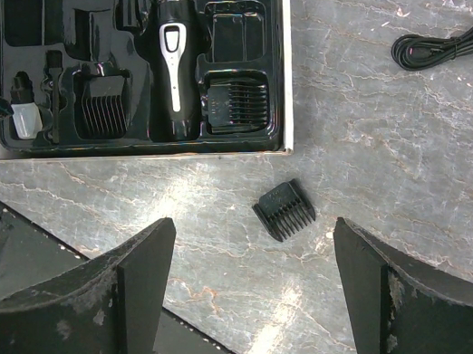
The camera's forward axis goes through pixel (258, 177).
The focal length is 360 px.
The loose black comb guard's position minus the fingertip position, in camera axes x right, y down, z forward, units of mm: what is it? [27, 10, 190]
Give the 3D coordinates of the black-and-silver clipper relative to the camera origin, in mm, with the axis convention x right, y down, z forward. [-75, -111, 307]
